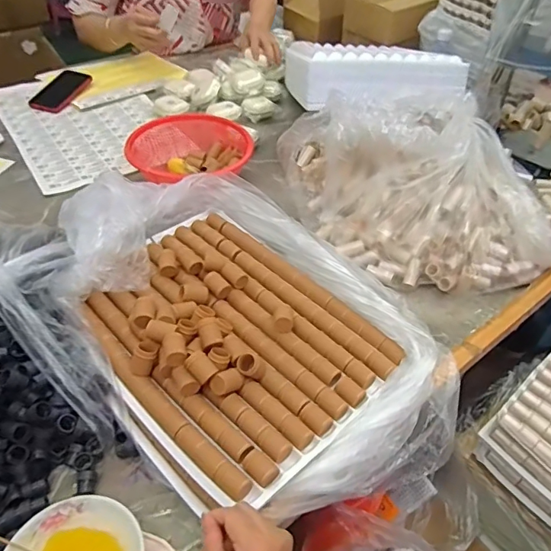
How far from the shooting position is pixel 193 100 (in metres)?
1.214

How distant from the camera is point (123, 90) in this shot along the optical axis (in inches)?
50.48

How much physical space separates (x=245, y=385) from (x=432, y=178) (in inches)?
18.15

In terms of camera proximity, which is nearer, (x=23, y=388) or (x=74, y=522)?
(x=74, y=522)

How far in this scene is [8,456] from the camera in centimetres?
51.3

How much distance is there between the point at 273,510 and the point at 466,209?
545 mm

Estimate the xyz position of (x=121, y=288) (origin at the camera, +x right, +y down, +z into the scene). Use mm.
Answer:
(-204, 19, 649)

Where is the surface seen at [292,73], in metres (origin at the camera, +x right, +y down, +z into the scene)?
(0.049, -0.536, 1.316)

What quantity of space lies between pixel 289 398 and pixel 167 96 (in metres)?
0.886

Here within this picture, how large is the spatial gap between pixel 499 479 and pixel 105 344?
626 millimetres

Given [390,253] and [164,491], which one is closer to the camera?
[164,491]

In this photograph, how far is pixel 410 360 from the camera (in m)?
0.590

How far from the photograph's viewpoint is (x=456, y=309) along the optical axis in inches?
28.61

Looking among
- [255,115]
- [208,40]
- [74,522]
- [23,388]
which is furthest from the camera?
[208,40]

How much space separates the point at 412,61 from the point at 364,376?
652 mm

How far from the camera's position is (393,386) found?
56.2 cm

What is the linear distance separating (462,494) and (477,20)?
1101mm

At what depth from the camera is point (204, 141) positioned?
106.3 cm

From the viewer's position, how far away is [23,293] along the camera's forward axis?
1.942 ft

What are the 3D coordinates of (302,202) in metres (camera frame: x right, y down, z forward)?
(0.052, -0.132, 0.881)

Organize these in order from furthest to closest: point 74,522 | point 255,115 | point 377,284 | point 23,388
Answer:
1. point 255,115
2. point 377,284
3. point 23,388
4. point 74,522

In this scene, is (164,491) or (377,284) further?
(377,284)

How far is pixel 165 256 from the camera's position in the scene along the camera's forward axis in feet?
2.348
